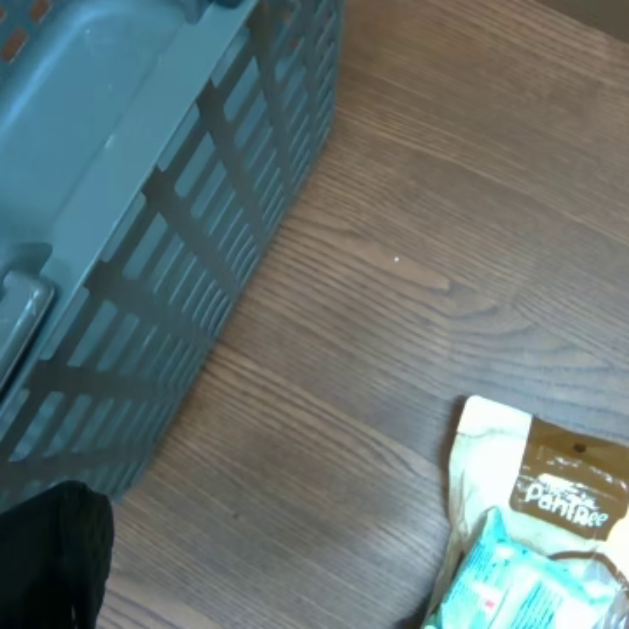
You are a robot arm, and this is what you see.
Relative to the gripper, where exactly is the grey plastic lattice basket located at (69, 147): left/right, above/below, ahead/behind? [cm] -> Head 22.8 cm to the left, 0.0 cm up and 36.0 cm forward.
